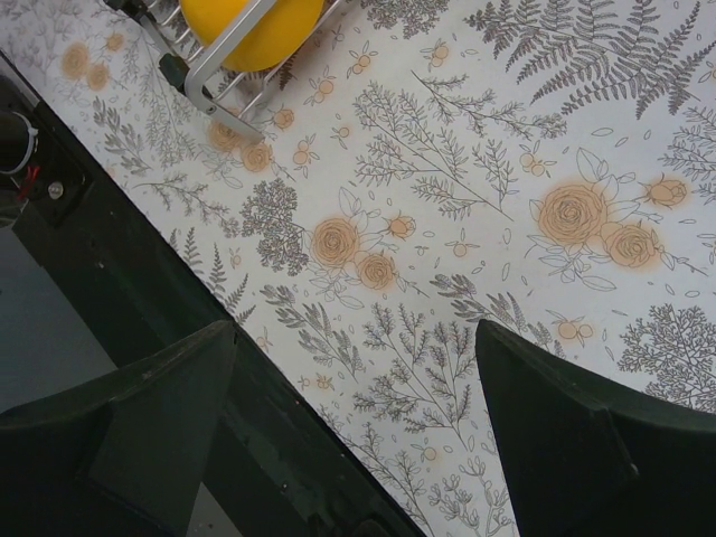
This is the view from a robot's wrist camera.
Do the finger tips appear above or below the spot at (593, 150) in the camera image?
below
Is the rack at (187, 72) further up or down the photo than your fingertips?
up
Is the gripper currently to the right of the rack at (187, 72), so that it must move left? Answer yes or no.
yes
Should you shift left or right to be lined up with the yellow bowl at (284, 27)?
left
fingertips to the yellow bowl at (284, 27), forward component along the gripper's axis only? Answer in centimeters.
23.7 centimeters
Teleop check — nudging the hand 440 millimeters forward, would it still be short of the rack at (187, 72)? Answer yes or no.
no
